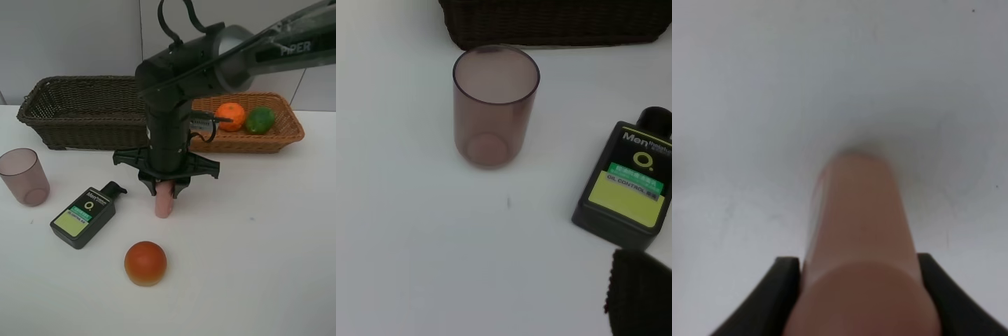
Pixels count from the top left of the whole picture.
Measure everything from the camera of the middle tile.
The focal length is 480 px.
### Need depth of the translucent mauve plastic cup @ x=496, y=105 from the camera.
36.5 cm

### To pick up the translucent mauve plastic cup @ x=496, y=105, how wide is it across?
6.5 cm

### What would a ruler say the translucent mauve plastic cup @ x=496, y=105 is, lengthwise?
11.3 cm

